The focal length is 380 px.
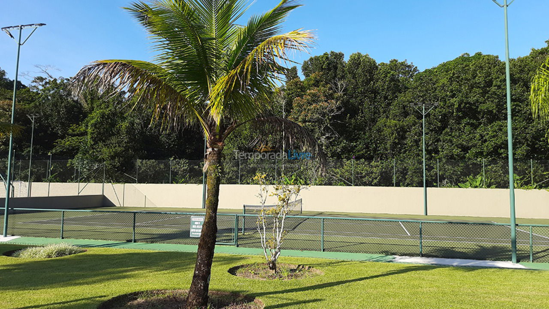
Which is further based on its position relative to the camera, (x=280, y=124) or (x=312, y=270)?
(x=312, y=270)

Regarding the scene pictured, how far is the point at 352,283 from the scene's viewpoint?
25.9 feet

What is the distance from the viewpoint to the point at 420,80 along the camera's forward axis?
1618 inches

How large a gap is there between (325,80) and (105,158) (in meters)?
23.7

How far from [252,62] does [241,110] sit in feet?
2.76

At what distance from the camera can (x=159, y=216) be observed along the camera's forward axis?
23.8 metres

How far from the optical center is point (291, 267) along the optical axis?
9.34 meters

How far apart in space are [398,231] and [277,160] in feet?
53.6

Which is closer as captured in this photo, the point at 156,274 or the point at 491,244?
the point at 156,274

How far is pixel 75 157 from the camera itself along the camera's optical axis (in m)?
39.6

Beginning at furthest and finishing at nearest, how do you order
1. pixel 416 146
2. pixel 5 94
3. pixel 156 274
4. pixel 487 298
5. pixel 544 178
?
1. pixel 5 94
2. pixel 416 146
3. pixel 544 178
4. pixel 156 274
5. pixel 487 298

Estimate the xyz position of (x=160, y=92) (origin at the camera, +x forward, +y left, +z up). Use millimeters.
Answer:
(6461, 1912, 1033)

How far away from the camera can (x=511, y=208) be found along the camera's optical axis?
34.9 feet

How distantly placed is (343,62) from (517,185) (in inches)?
866

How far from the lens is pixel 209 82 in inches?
257

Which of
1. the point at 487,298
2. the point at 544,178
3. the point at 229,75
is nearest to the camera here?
the point at 229,75

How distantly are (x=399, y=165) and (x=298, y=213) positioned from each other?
9.04 metres

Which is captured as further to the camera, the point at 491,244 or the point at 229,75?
the point at 491,244

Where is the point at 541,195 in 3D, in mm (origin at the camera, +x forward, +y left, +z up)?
(25828, -17890, -2720)

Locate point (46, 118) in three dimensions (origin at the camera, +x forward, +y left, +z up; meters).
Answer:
(46.09, 27.35, 4.34)

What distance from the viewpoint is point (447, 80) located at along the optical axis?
38250mm

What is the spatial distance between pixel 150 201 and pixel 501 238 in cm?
2758

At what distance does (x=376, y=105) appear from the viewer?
41.7m
